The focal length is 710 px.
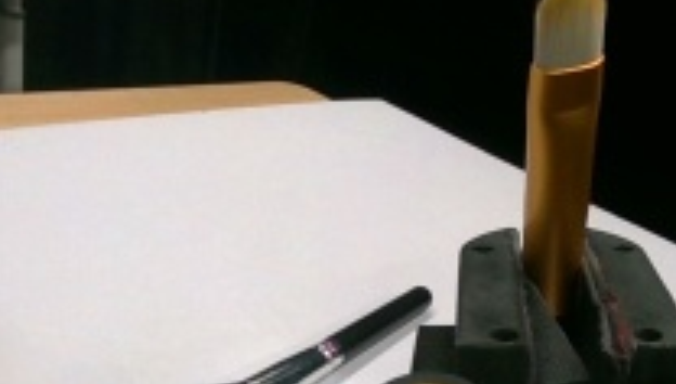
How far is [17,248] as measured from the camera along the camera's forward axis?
0.32 meters

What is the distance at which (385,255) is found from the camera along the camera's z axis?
38.0 cm

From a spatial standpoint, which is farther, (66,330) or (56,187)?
(56,187)

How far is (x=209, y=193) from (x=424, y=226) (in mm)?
123

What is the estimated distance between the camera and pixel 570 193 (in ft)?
0.30

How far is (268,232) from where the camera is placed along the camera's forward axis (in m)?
0.38

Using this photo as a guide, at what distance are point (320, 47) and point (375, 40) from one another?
0.397 ft

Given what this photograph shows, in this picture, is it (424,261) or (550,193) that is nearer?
(550,193)

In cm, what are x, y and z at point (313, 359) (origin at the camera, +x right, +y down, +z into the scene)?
(-0.8, 6.2, 26.5)

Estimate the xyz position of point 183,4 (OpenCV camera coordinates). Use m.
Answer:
(-0.446, -0.556, 2.311)

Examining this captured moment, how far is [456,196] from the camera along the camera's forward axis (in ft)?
1.58

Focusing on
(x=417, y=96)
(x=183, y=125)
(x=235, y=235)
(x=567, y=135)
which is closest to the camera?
(x=567, y=135)

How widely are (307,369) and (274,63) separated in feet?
4.40

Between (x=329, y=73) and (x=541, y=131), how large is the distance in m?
1.57

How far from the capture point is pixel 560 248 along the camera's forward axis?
9.3 centimetres

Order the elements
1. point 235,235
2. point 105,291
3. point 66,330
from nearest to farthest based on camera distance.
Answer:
point 66,330 < point 105,291 < point 235,235

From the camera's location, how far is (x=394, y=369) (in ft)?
0.94

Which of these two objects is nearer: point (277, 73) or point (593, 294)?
point (593, 294)

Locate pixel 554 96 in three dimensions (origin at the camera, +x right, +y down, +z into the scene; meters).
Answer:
(0.027, -0.012, 0.085)

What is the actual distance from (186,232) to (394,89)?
1.21m

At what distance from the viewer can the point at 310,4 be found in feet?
5.00

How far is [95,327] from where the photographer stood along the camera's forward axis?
28.0 cm

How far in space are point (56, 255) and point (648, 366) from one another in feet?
0.95
